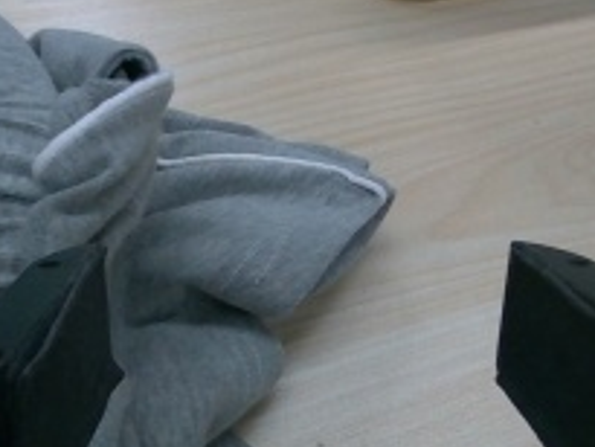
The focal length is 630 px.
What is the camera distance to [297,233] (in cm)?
18.1

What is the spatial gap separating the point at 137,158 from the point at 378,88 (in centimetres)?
17.7

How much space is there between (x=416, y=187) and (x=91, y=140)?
0.15 m

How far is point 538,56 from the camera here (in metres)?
0.31

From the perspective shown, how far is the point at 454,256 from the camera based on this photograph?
0.753 ft

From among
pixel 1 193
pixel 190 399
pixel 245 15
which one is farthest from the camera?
pixel 245 15

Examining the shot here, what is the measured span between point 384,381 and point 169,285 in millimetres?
73

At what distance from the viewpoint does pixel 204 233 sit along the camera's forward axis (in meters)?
0.18

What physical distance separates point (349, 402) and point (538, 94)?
180 mm

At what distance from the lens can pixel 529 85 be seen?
298 mm

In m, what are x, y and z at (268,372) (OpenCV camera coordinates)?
(-0.008, 0.043, 0.178)

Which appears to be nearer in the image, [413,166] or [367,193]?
[367,193]

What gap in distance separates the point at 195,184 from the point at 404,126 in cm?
12.0

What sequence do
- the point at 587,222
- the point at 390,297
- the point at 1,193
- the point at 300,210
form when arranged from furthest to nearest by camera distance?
the point at 587,222 → the point at 390,297 → the point at 300,210 → the point at 1,193

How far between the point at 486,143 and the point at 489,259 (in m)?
0.06

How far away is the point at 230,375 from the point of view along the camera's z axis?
6.65 inches

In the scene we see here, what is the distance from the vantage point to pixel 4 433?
0.07 metres

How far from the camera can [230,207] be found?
184 millimetres

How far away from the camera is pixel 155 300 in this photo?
0.17 meters

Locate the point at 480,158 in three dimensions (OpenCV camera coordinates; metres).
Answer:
(0.074, -0.027, 0.264)

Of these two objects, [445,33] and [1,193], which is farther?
[445,33]

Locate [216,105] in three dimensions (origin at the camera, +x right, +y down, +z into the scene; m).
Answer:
(-0.035, -0.050, 0.267)

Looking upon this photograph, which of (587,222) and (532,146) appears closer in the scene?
(587,222)
